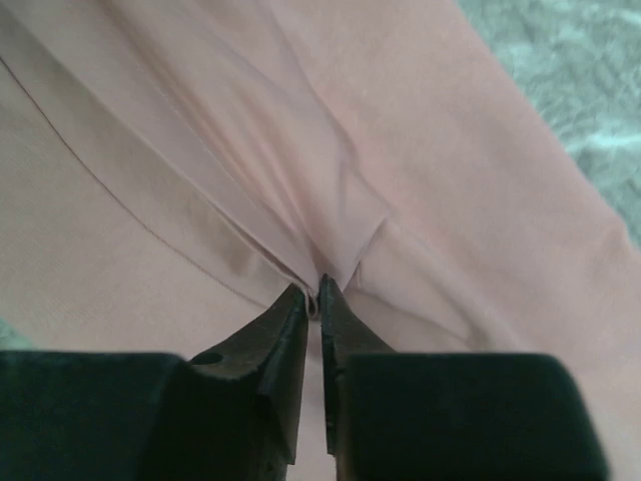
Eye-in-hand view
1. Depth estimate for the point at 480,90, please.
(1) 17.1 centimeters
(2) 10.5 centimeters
(1)
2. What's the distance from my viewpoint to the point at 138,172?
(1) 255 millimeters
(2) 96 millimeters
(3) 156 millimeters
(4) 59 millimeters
(3)
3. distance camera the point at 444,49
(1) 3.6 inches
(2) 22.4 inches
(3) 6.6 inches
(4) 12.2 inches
(3)
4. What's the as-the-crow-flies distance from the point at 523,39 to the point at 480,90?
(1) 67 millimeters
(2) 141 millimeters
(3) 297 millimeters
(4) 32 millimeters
(4)
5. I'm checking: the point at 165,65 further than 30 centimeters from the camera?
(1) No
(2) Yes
(1)
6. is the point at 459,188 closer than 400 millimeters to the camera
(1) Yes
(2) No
(1)
